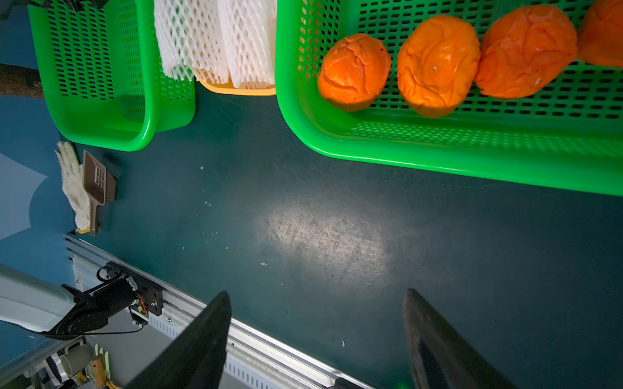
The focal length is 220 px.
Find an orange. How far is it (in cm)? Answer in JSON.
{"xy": [353, 73], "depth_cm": 19.7}
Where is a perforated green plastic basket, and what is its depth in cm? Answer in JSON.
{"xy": [548, 139], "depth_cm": 18.3}
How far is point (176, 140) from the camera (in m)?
0.403
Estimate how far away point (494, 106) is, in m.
0.213
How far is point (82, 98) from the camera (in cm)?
38.3
